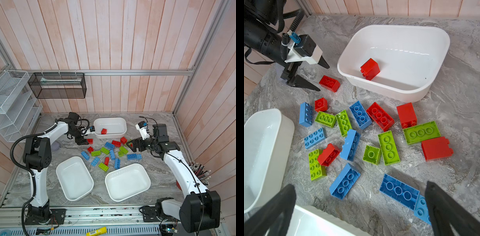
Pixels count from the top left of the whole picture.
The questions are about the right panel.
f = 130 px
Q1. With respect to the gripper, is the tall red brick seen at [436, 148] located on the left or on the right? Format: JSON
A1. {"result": "right"}

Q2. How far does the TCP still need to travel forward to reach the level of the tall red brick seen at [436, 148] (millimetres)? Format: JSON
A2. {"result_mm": 119}

